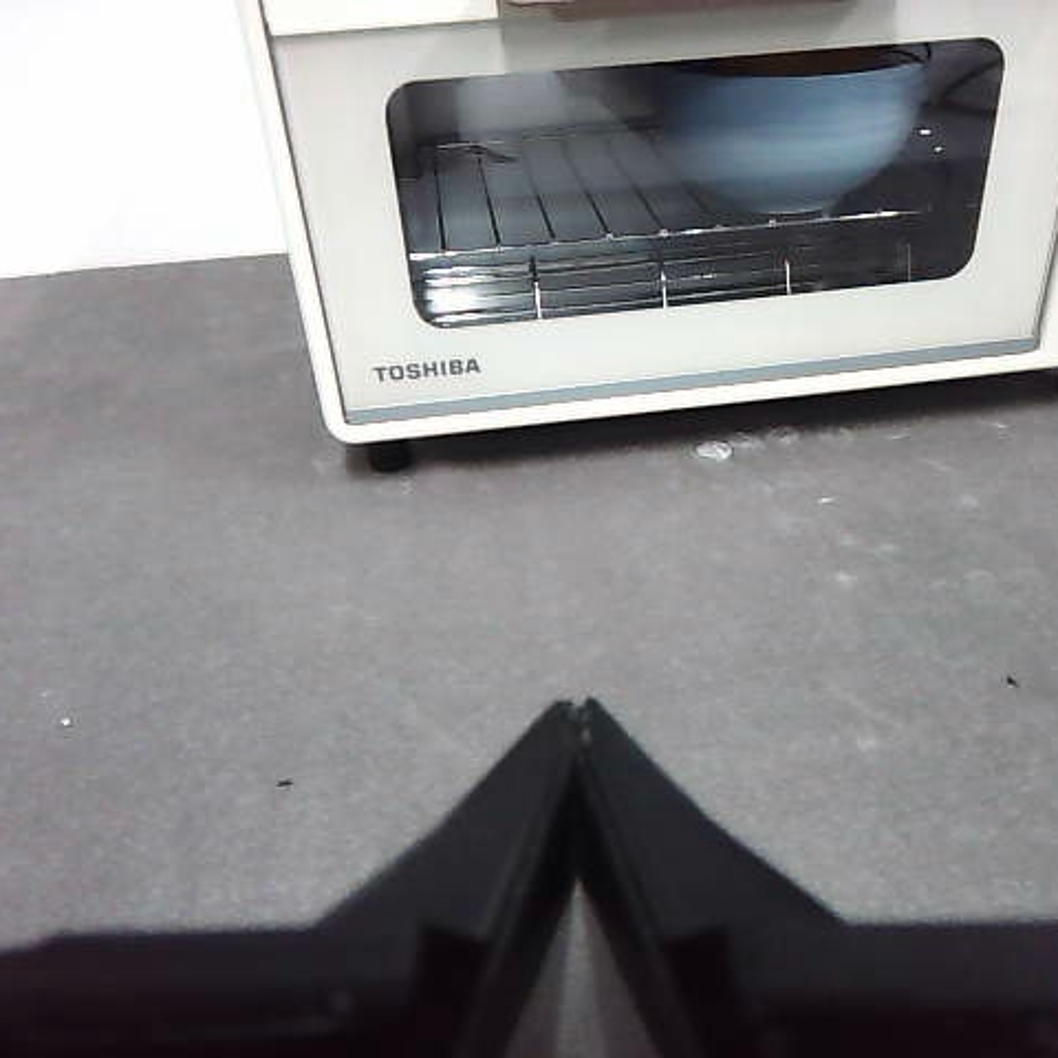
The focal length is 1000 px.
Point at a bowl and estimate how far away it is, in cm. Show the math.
Pixel: (781, 133)
Opposite edges: (666, 144), (915, 124)
Apparent size = √((915 - 666)² + (144 - 124)²) = 250 px
Physical size ≈ 9.0 cm
Distance = focal length · physical size / apparent size = 1000 · 9.0 / 250 = 36.0 cm
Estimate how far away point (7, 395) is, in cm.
51.4
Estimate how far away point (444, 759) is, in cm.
28.4
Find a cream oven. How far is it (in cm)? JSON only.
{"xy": [1010, 166], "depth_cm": 37.3}
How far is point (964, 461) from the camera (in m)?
0.408
